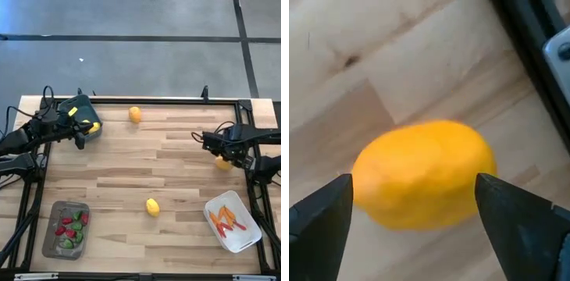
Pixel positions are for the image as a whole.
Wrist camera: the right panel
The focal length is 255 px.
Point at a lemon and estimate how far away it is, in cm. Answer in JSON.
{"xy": [423, 173], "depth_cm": 13.1}
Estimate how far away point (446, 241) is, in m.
0.179
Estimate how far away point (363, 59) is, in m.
0.154
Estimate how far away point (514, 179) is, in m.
0.174
